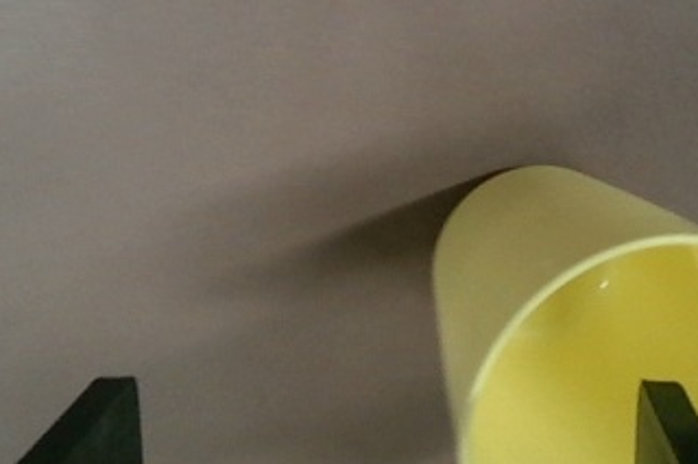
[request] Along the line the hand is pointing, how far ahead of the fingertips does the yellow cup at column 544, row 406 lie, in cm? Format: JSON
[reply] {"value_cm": 5.3}
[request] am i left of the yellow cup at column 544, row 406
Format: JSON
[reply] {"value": true}
